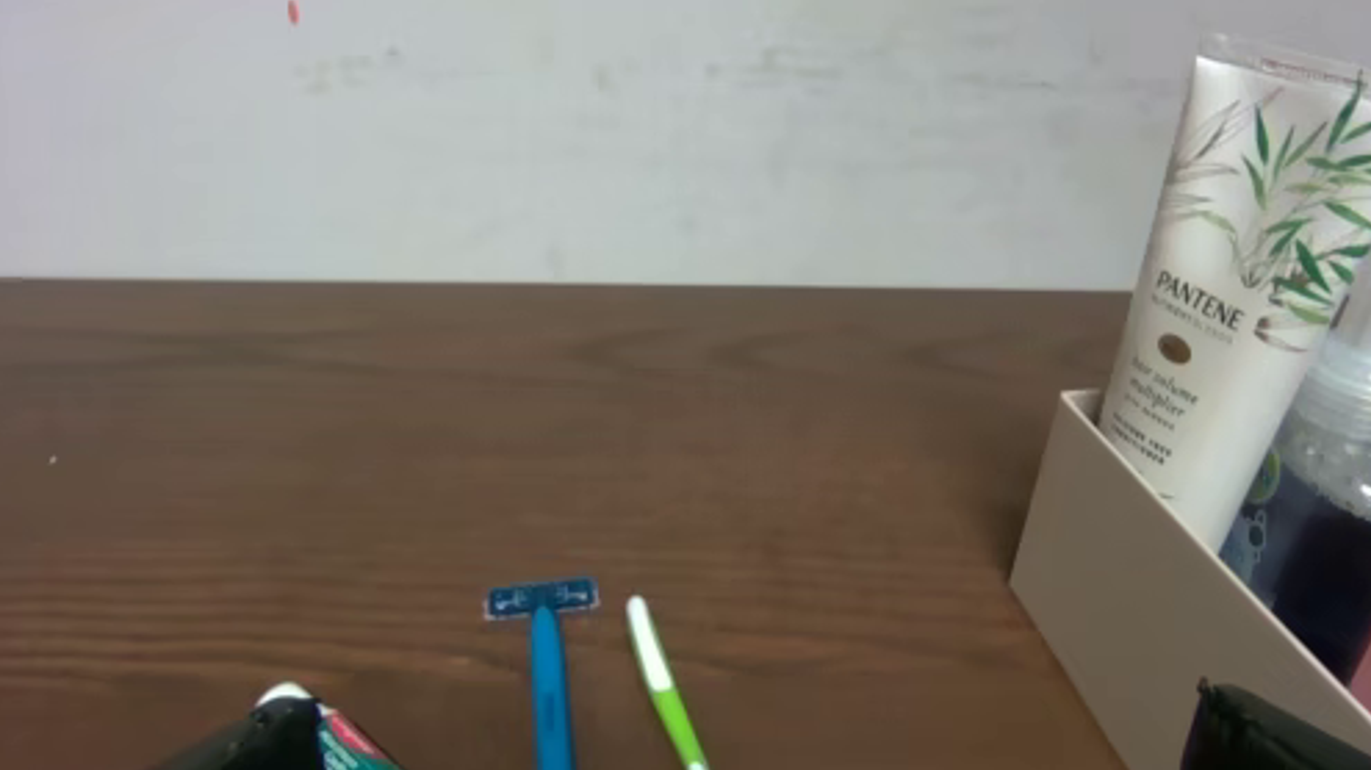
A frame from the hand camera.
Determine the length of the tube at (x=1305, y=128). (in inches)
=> Somewhere around 4.9 in.
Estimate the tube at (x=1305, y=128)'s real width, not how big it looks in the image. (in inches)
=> That'd be about 2.2 in.
